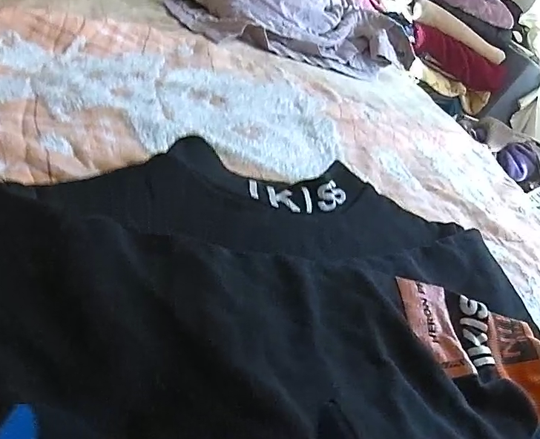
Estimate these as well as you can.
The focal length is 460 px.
distance camera to the spot at x=274, y=227 - 25.9 cm
the spot at x=125, y=82 camera depth - 36.4 cm
Euclidean the spot at x=373, y=340–the spot at x=119, y=93 - 26.6 cm
depth reading for the spot at x=373, y=340 - 21.1 cm
the spot at x=185, y=132 range from camera - 33.2 cm
the spot at x=91, y=413 camera depth - 12.3 cm
